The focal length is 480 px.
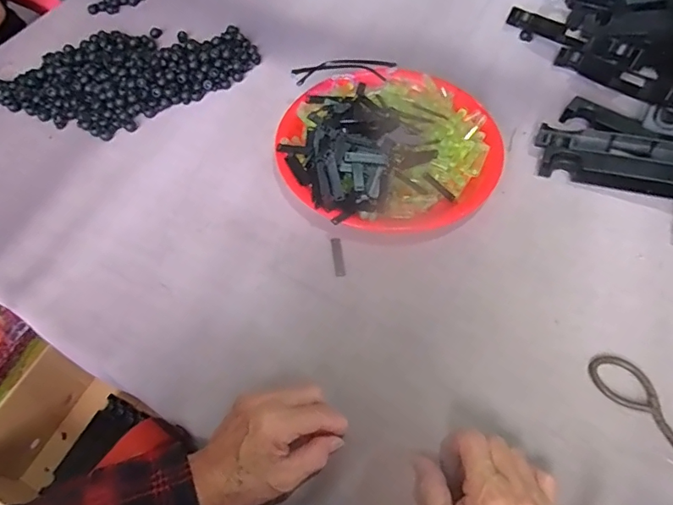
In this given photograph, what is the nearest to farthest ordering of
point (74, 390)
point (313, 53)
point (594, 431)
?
point (594, 431) < point (313, 53) < point (74, 390)

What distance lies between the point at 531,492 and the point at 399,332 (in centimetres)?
16.7

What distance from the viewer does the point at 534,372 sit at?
449 mm

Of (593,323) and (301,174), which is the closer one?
(593,323)

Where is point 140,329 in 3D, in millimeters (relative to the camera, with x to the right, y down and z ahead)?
(-193, 75, 453)

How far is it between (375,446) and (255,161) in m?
0.35

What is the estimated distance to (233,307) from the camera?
0.47m

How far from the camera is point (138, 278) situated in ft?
1.59

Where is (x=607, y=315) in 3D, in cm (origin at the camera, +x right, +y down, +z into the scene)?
(26.1, 6.1, 48.4)

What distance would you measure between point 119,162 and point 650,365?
617mm

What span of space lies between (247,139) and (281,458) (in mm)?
388

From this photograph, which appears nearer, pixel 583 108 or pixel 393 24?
pixel 583 108

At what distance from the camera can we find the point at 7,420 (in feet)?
2.52

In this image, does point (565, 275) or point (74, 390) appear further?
point (74, 390)

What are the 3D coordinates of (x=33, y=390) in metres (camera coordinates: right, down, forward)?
(-0.529, 0.240, 0.797)

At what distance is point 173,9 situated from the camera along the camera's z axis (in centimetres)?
81.3

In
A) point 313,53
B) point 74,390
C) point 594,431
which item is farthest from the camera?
point 74,390

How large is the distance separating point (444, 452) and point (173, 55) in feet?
1.98

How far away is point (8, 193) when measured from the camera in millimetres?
555

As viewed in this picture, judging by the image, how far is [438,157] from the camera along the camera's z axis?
21.74 inches

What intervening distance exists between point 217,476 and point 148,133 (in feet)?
1.48

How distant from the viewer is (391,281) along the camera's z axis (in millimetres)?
500

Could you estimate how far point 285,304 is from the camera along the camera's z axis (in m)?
0.47
